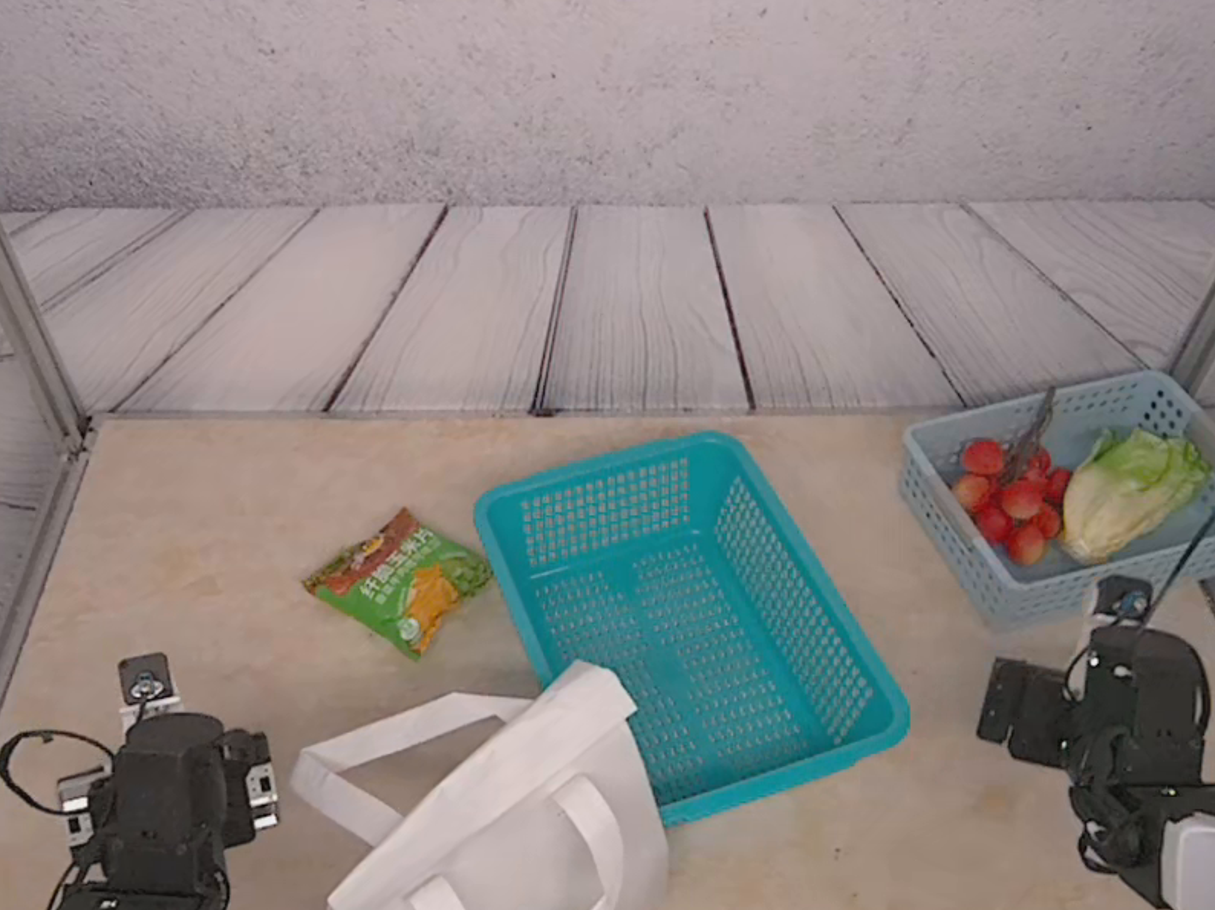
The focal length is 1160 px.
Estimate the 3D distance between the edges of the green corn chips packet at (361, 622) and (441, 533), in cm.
11.0
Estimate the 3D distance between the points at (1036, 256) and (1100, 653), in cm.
53.5
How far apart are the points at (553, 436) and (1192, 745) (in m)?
0.70
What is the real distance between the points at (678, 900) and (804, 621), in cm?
25.5
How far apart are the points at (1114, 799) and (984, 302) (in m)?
0.62
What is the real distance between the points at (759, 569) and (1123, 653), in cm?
38.2
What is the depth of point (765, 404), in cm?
127.0
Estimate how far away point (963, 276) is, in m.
1.15
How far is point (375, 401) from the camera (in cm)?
126.2
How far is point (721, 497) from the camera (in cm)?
108.7
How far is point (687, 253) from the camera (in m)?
1.11
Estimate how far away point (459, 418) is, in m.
1.26
